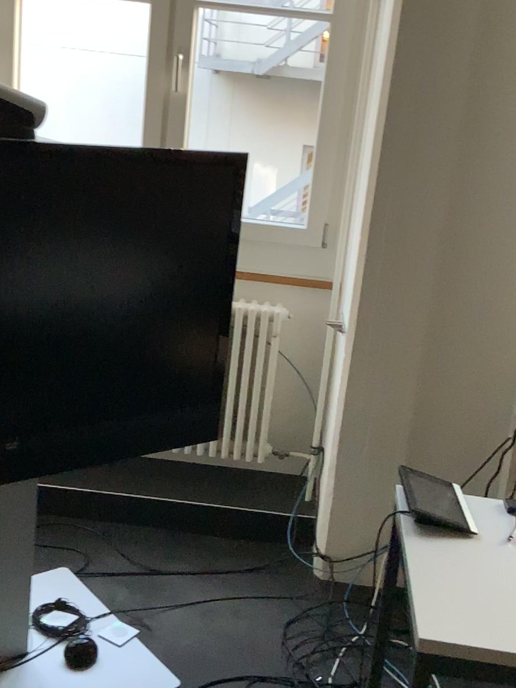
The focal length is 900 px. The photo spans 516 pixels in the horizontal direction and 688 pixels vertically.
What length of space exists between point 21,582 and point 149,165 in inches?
44.8

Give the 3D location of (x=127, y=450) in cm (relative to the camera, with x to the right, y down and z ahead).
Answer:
(-35, 29, 244)

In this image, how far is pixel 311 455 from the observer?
3484mm

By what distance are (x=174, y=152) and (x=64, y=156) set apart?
356mm

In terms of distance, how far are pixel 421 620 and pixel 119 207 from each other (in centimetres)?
122

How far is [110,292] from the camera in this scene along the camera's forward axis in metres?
2.29

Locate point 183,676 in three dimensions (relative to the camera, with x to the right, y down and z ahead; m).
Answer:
(-0.20, 0.91, 2.50)

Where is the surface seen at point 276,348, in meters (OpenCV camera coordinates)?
(0.07, 0.02, 3.34)

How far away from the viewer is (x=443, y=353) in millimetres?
2837

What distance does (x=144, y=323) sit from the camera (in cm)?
238

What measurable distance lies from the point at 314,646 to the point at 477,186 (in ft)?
4.73

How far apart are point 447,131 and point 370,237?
38 centimetres

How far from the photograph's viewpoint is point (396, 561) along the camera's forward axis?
85.7 inches

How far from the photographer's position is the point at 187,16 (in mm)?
3083

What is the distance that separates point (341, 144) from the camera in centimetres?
313

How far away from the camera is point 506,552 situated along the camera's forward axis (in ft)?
6.02

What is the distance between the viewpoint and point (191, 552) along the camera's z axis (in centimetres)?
312

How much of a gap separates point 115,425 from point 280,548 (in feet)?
3.41
